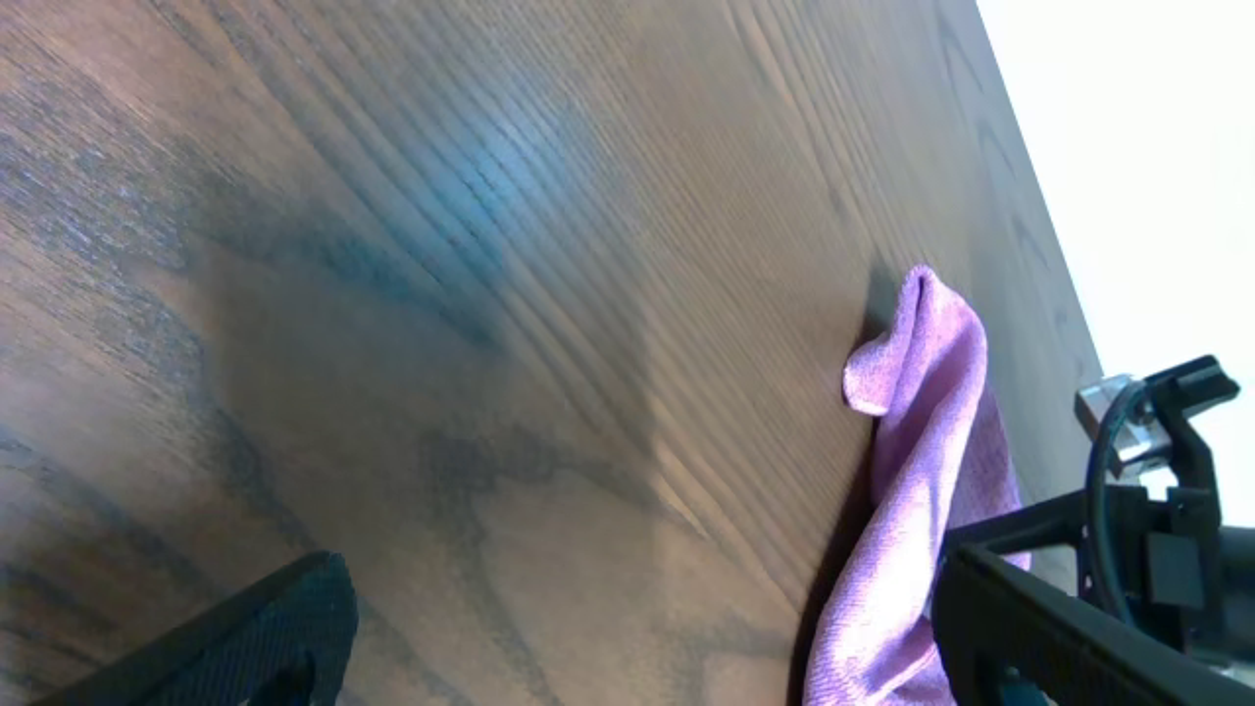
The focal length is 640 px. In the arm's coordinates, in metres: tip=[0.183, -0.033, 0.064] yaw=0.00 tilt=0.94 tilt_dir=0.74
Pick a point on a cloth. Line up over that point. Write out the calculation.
Cloth: at (932, 442)
Going straight down, the gripper lands at: (390, 522)
Error right in the picture ≈ 0.235 m
Error up in the picture ≈ 0.018 m
Picture right, in the arm's axes = (cos(yaw), sin(yaw)) = (cos(0.00), sin(0.00)) = (1.000, 0.000)
Picture up, in the arm's axes = (-sin(yaw), cos(yaw)) = (0.000, 1.000)
Move = error right × picture right + error up × picture up = 0.235 × (1.000, 0.000) + 0.018 × (0.000, 1.000) = (0.235, 0.018) m
Target = tip + move = (0.183, -0.033) + (0.235, 0.018) = (0.418, -0.015) m
Length of the move = √(0.235² + 0.018²) = 0.236 m
Lined up before the move (within 0.02 m)? 0.236 ≥ 0.02, so no
